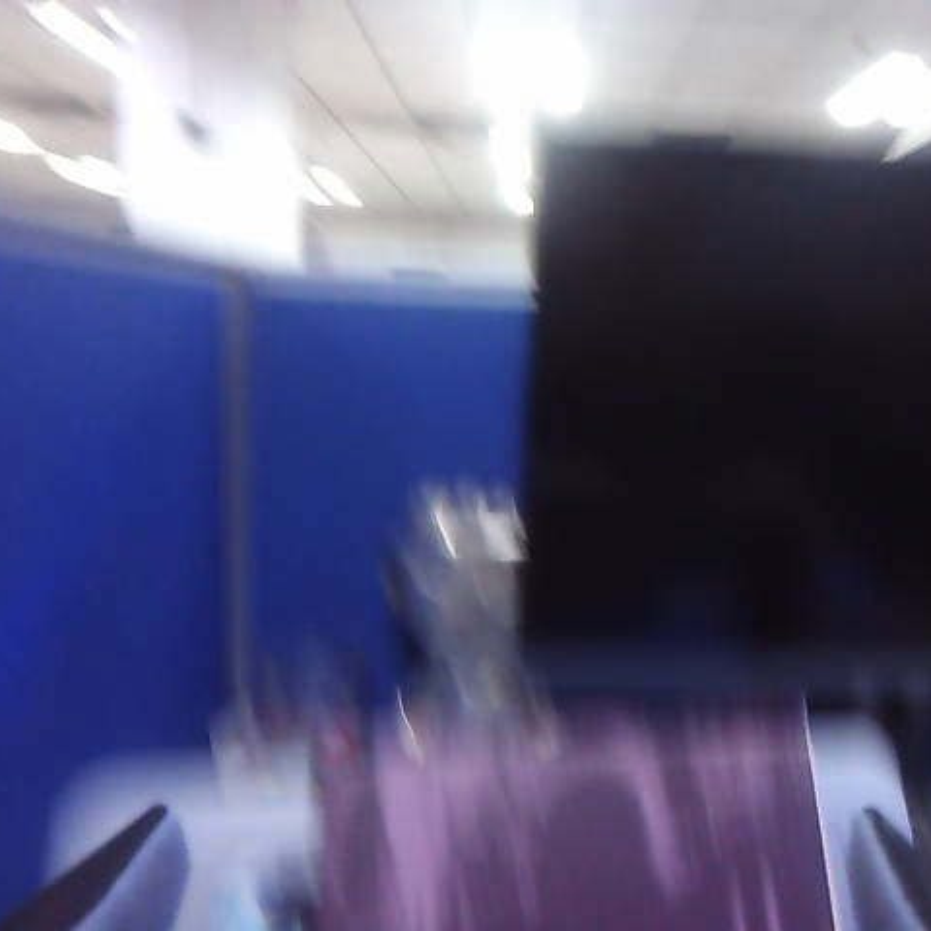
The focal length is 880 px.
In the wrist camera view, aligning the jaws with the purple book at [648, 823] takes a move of 2.2 cm right and 13.0 cm down.
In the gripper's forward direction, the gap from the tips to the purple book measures 10.6 cm.
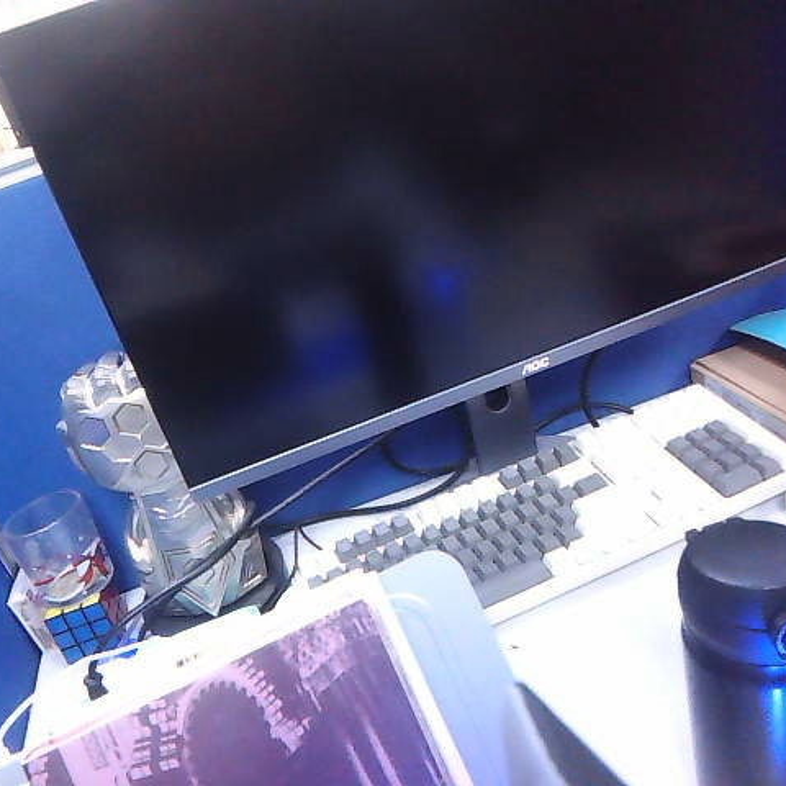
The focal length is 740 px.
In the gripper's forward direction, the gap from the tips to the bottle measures 19.0 cm.
